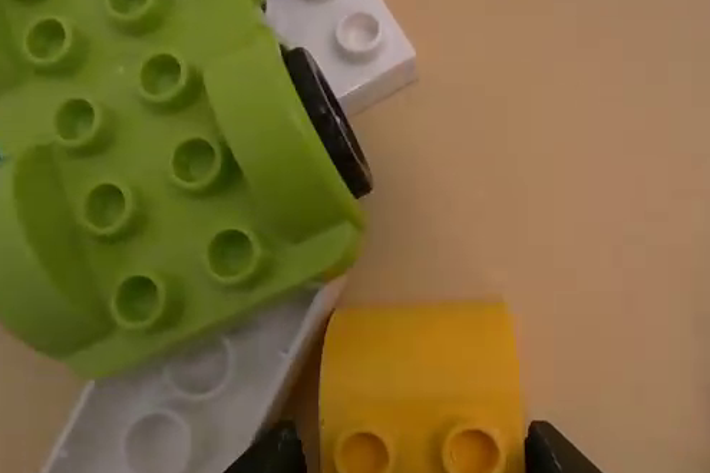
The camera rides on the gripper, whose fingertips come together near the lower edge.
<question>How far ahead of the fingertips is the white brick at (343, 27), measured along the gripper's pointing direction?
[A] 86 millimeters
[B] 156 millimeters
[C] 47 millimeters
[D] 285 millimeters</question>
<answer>[C]</answer>
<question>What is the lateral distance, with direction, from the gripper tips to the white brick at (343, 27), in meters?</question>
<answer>left 0.013 meters</answer>
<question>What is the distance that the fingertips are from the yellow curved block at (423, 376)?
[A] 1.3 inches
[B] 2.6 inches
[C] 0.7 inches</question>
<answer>[C]</answer>
